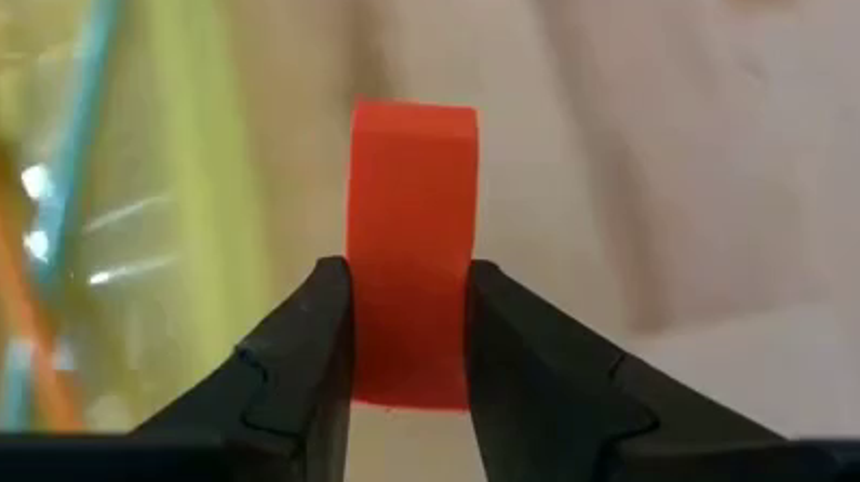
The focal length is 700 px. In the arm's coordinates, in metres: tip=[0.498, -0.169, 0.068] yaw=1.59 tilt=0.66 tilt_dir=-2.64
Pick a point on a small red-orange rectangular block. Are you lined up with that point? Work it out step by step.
Small red-orange rectangular block: at (413, 251)
Where the gripper would land if lowered straight down: (419, 298)
Error right in the image ≈ 0.002 m
Error up in the image ≈ 0.006 m
Image right, in the arm's axes = (cos(yaw), sin(yaw)) = (cos(1.59), sin(1.59)) = (-0.019, 1.000)
Image up, in the arm's axes = (-sin(yaw), cos(yaw)) = (-1.000, -0.019)
Move = error right × image right + error up × image up = 0.002 × (-0.019, 1.000) + 0.006 × (-1.000, -0.019) = (-0.006, 0.002) m
Target = tip + move = (0.498, -0.169) + (-0.006, 0.002) = (0.492, -0.167) m
Length of the move = √((-0.006)² + 0.002²) = 0.006 m
Lined up (within 0.02 m)? 0.006 < 0.02, so yes
